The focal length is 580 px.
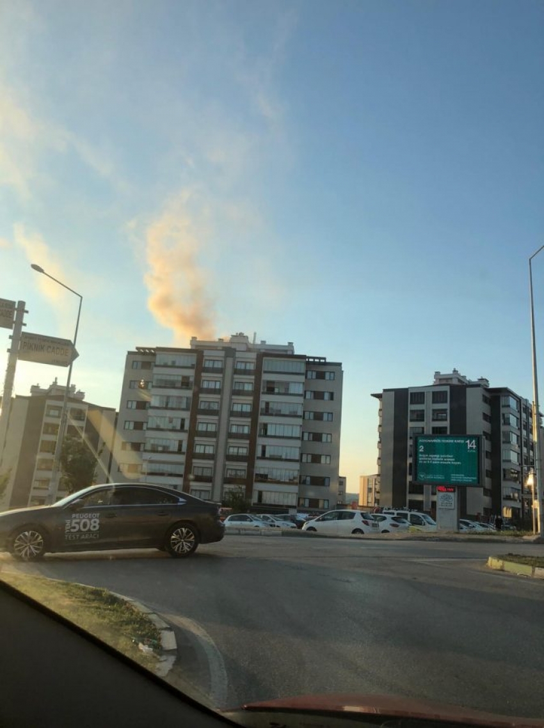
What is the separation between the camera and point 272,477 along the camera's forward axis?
70.7 m

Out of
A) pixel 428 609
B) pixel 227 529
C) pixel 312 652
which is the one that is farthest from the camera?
pixel 227 529

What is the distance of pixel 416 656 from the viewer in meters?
5.43

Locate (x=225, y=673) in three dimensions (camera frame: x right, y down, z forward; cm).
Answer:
(-38, 257, 480)

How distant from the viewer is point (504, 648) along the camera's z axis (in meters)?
5.85

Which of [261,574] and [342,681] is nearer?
[342,681]

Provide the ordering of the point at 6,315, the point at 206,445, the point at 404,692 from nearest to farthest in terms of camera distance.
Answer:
the point at 404,692
the point at 6,315
the point at 206,445

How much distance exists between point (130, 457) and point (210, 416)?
12.1m

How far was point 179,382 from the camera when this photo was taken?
75.7 m

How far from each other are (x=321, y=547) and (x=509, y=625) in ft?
29.1

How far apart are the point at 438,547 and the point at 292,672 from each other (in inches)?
636

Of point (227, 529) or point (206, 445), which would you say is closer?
point (227, 529)

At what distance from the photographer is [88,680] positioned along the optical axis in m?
2.44

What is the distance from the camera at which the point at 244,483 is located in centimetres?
7069

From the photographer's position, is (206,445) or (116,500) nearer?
(116,500)

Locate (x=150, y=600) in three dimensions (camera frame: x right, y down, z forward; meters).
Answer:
(-1.57, 3.05, 7.48)

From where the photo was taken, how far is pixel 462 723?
274 cm

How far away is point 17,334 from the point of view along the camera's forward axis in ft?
59.2

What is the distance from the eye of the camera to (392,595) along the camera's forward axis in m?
8.42

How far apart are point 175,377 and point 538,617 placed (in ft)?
231

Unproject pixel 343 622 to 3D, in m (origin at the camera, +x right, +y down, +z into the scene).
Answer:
(0.82, 2.98, 6.68)

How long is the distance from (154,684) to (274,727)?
60 centimetres

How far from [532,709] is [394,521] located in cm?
2845
